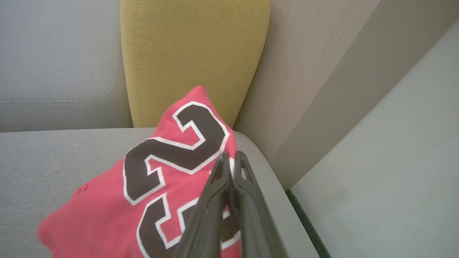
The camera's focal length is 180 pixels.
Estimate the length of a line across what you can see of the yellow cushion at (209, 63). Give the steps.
Actual size ≈ 29.6 cm
Edges: (123, 63), (257, 63)
Apparent size = 257 - 123 = 134 px
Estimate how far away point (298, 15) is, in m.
0.33
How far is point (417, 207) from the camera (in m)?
0.36
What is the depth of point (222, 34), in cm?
34.7
